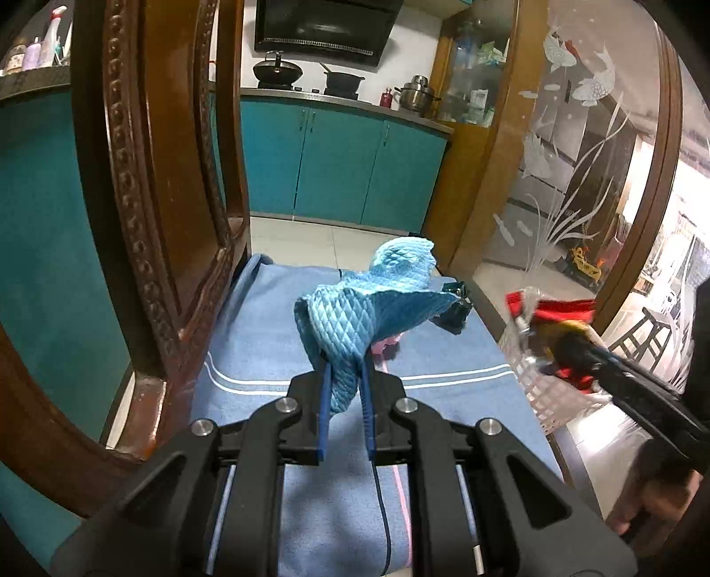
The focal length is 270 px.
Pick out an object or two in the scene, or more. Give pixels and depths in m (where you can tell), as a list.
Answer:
- light blue quilted wrapper (364, 306): 0.111 m
- pink bag (380, 346)

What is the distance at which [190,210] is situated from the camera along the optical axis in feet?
0.658

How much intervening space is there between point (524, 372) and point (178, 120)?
1.687 feet

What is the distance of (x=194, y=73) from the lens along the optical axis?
0.159m

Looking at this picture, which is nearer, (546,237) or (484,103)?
(546,237)

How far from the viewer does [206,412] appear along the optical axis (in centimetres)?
20.4

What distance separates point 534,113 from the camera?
735 millimetres

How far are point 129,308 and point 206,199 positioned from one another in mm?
149

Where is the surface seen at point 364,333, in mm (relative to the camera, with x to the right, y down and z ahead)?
(8, 19, 106)

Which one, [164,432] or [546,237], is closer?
[164,432]

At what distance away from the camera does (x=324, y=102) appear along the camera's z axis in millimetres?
1223

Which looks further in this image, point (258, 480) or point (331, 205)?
point (331, 205)

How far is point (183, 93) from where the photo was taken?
15.2 centimetres

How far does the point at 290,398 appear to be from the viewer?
0.076 meters

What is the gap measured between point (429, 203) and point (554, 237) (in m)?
1.018

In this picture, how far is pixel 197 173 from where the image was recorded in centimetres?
20.8

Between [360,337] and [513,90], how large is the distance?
139.8 centimetres

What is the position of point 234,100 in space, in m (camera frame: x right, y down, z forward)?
(-0.139, -0.235, 0.266)
